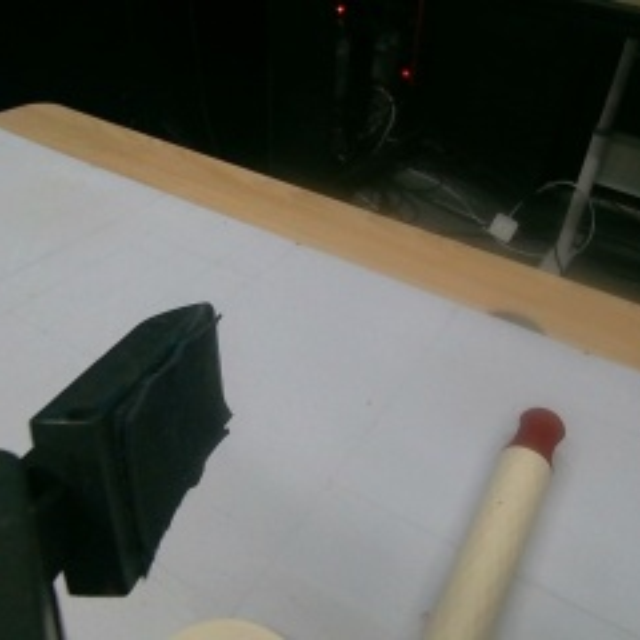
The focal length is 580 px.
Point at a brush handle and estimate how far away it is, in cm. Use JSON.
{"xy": [465, 614], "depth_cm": 19.7}
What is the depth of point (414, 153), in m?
2.033
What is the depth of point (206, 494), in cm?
24.3
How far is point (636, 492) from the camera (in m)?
0.262
